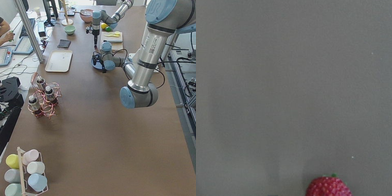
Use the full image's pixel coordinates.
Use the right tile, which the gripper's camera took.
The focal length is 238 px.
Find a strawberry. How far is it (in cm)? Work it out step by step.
Pixel: (328, 187)
Edges: (307, 185), (347, 185)
Span in pixels = 347 − 307 = 40 px
Physical span ≈ 2.6 cm
Depth = focal length × physical span / span in pixels = 238 × 2.6 / 40 = 15.5 cm
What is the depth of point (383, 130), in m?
0.166
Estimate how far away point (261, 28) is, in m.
0.182
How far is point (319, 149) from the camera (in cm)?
17.2
